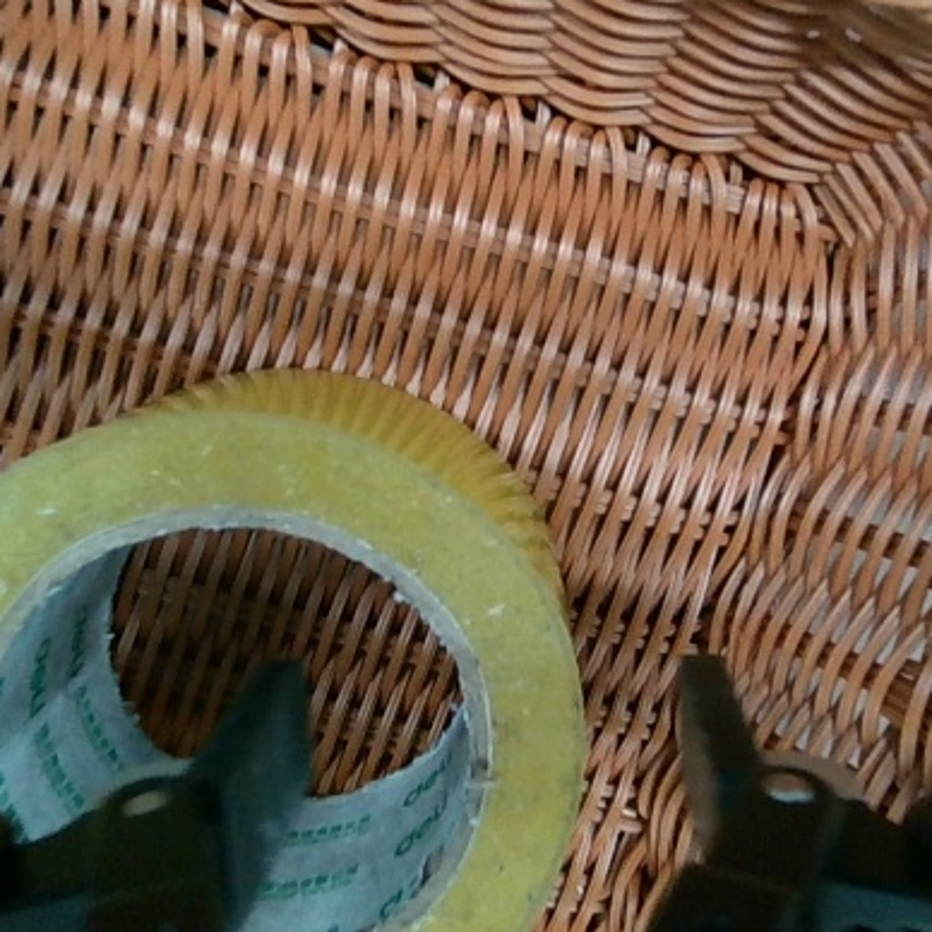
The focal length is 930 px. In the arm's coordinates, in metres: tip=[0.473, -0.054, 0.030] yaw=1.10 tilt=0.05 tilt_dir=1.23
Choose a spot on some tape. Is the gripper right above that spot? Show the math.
Tape: pixel (498, 594)
Where the gripper would land: (492, 697)
Error right in the picture ≈ 0.002 m
Error up in the picture ≈ 0.030 m
Picture right, in the arm's axes = (cos(yaw), sin(yaw)) = (cos(1.10), sin(1.10)) = (0.454, 0.891)
Picture up, in the arm's axes = (-sin(yaw), cos(yaw)) = (-0.891, 0.454)
Move = error right * picture right + error up * picture up = 0.002 * (0.454, 0.891) + 0.030 * (-0.891, 0.454) = (-0.026, 0.015) m
New position = tip + move = (0.473, -0.054) + (-0.026, 0.015) = (0.447, -0.039) m
Distance to move = sqrt((-0.026)^2 + 0.015^2) = 0.030 m
Lined up (within 0.02 m)? 0.030 >= 0.02, so no
